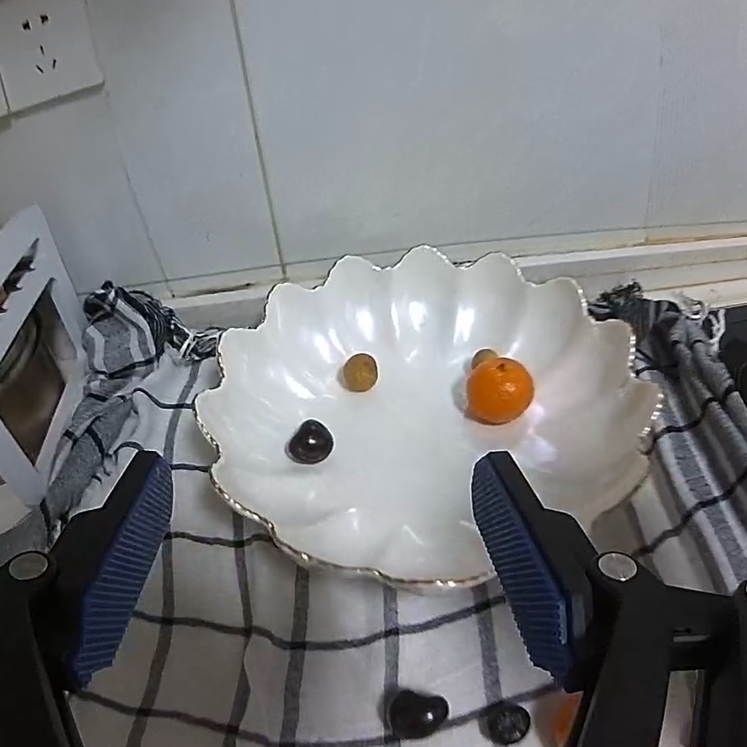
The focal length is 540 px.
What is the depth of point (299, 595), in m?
0.283
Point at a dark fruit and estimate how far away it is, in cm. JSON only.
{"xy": [506, 724], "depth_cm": 19.4}
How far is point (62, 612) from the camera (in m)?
0.069
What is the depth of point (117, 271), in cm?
46.1
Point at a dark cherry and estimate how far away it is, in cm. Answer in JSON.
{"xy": [413, 716], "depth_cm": 20.1}
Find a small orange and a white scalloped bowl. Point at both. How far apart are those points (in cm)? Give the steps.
Small orange: pixel (501, 387), depth ≈ 34.4 cm
White scalloped bowl: pixel (383, 510), depth ≈ 31.6 cm
Offset across the image ≈ 10.9 cm
Depth offset = 34.4 - 31.6 = 2.8 cm
Total distance = sqrt(offset across the image^2 + depth offset^2) = sqrt(10.9^2 + 2.8^2) = 11.3 cm
